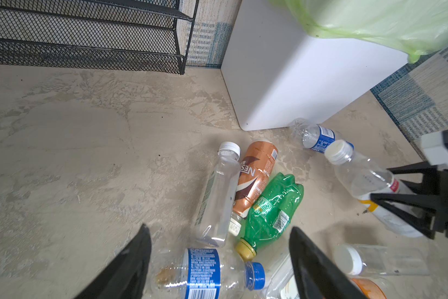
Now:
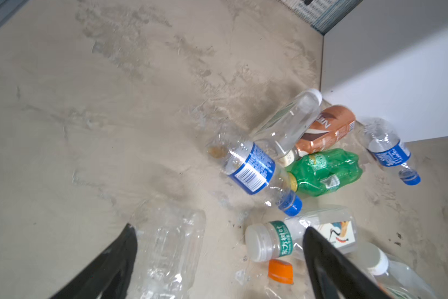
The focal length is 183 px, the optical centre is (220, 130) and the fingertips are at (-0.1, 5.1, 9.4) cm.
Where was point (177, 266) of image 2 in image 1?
out of view
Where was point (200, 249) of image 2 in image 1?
out of view
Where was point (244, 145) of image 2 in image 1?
[180, 266]
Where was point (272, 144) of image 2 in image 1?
[209, 240]
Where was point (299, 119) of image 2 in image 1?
[223, 193]
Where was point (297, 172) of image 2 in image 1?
[249, 234]
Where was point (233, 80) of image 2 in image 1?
[151, 182]
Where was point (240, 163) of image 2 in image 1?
[184, 287]
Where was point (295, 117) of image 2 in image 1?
[220, 193]
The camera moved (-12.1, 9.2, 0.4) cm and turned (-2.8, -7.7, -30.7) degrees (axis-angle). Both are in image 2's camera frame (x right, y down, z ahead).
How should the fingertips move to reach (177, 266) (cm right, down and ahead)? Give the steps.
Match in image 1: out of view, so can't triangulate
Depth by eye ≈ 21.9 cm
Right of the camera ≈ -5.1 cm
Down from the camera ≈ 15.3 cm
Offset = (right, down, depth) - fingertips = (-5.1, 15.3, 21.9) - (-0.1, 5.1, 9.4) = (-5.0, 10.2, 12.5) cm
Between the fingers? no
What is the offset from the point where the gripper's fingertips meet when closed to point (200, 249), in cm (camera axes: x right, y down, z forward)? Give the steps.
Match in image 1: out of view, so can't triangulate
Depth by eye ≈ 23.3 cm
Right of the camera ≈ -2.5 cm
Down from the camera ≈ 14.2 cm
Offset = (right, down, depth) - fingertips = (-2.5, 14.2, 23.3) - (-0.1, 5.1, 9.4) = (-2.4, 9.1, 13.9) cm
Between the fingers? no
